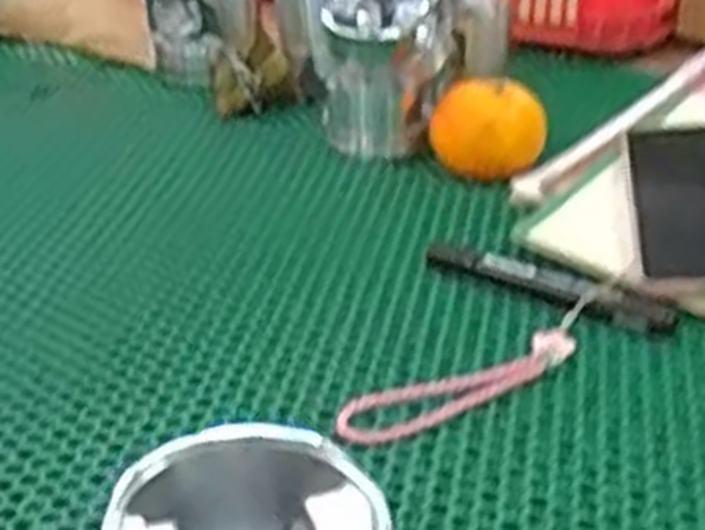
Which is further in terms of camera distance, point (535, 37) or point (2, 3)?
point (2, 3)

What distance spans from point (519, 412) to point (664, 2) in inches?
21.08

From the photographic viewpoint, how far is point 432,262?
693mm

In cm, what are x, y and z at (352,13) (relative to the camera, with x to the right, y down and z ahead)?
(0.0, -17.2, 81.5)

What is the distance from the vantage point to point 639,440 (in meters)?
0.550

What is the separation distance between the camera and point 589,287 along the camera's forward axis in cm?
64.2

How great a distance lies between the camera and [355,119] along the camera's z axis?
835 mm

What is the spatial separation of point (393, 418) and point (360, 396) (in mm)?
24

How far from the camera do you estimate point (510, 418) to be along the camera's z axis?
560 mm

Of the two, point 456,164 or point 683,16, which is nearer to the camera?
point 456,164

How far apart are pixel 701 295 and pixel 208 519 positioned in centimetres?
32.5

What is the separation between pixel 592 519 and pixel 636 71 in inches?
22.23

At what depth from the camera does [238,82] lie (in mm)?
891

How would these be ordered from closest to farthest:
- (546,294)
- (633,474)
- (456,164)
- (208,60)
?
(633,474), (546,294), (456,164), (208,60)

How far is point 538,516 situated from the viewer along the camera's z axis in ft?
1.653

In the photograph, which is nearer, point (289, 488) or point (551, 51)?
point (289, 488)

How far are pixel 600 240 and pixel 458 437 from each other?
17.8 centimetres

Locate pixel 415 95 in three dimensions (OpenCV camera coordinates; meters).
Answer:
(0.042, -0.115, 0.810)

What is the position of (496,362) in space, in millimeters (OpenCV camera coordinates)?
(72, 49, 601)

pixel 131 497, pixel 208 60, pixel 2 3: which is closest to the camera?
pixel 131 497

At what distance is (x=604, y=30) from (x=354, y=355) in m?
0.456

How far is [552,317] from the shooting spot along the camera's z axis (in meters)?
0.633

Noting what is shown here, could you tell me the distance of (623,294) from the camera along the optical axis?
634 mm
